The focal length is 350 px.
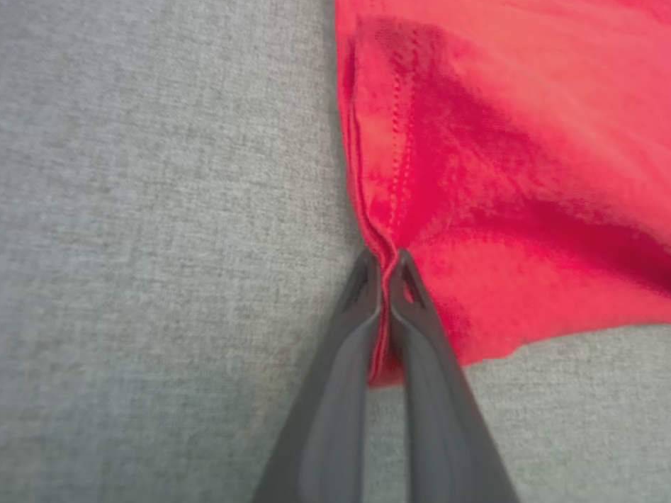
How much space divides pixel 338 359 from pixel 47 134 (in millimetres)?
89

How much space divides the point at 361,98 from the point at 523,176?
0.06 meters

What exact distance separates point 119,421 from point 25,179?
0.06 metres

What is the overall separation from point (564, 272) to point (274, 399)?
99mm

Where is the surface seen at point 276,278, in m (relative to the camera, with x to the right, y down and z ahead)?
(-0.015, 0.007, 0.090)

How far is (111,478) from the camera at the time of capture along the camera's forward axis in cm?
7.5

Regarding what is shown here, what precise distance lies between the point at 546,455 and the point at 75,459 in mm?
118

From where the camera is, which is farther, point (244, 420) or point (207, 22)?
point (207, 22)

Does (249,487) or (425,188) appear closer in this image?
(249,487)

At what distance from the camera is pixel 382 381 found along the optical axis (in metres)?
0.09

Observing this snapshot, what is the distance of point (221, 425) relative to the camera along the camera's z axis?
8.1 centimetres

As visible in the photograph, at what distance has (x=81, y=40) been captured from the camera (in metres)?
0.10

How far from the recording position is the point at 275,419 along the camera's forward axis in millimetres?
83

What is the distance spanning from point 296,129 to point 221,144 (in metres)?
0.02

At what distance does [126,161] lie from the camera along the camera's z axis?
0.296ft

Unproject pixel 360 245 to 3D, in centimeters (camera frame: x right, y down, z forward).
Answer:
(0.7, -0.2, 9.9)

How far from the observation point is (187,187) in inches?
3.61

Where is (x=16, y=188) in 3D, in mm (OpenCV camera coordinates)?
(-74, -15, 84)

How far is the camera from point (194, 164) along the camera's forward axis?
3.68 inches

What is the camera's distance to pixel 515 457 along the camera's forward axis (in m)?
0.09
